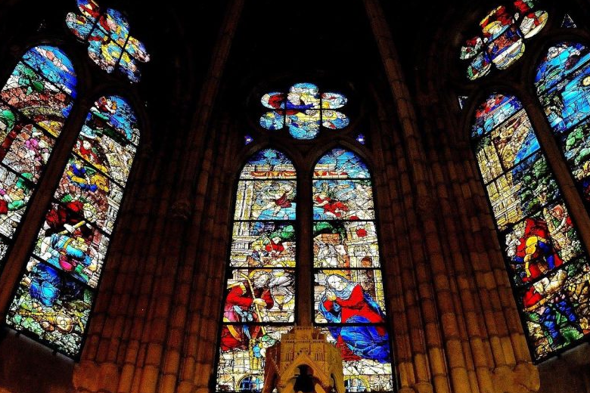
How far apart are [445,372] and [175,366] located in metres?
2.86

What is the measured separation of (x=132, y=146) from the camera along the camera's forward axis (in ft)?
36.1

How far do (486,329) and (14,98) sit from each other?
6299 millimetres

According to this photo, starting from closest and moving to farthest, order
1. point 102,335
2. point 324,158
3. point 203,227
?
1. point 102,335
2. point 203,227
3. point 324,158

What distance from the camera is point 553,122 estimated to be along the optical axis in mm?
10005

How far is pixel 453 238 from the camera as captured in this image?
9.39 m

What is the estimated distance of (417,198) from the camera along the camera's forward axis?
9.87 meters

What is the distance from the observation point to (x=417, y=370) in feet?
27.8

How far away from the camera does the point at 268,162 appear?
11826 mm

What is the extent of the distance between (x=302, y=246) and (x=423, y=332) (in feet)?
7.01

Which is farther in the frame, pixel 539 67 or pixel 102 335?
pixel 539 67

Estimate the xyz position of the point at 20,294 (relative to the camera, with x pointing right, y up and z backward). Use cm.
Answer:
(-295, -105, -836)

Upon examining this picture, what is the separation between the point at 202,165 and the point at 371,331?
329cm

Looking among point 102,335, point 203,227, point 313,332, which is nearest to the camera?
point 313,332

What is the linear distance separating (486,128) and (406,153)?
1.22 m

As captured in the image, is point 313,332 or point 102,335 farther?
point 102,335

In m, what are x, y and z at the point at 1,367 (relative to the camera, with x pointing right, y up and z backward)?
(-2.89, -1.69, -7.68)

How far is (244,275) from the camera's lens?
9980 mm

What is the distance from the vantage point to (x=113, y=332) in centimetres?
855

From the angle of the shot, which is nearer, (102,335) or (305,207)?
(102,335)

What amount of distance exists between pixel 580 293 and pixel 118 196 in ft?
19.1

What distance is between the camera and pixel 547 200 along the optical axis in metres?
9.39

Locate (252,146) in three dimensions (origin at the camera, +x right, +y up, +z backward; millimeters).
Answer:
(-658, 775, -11928)
